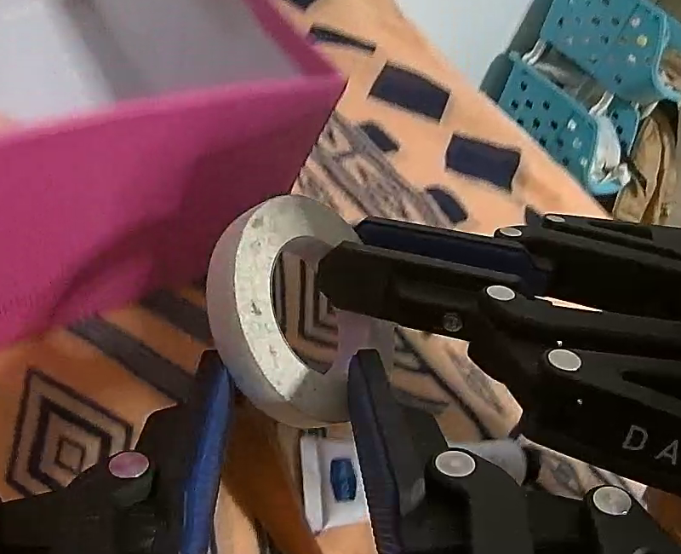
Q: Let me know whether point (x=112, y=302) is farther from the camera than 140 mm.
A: yes
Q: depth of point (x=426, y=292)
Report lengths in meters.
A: 0.130 m
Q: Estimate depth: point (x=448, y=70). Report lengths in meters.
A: 0.442 m
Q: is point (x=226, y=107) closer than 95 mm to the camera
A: no
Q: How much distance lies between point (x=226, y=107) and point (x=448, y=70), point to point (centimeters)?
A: 35.7 cm
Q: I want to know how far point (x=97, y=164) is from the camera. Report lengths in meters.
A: 0.125 m
